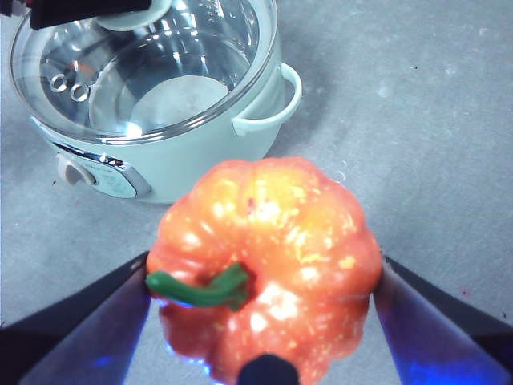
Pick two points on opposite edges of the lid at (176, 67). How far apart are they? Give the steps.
True size ≈ 23.0 cm
Edge pixels: (16, 87), (269, 56)
Apparent size = √((269 − 16)² + (87 − 56)²) = 255 px
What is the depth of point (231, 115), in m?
0.299
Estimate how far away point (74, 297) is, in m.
0.082
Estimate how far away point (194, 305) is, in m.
0.095
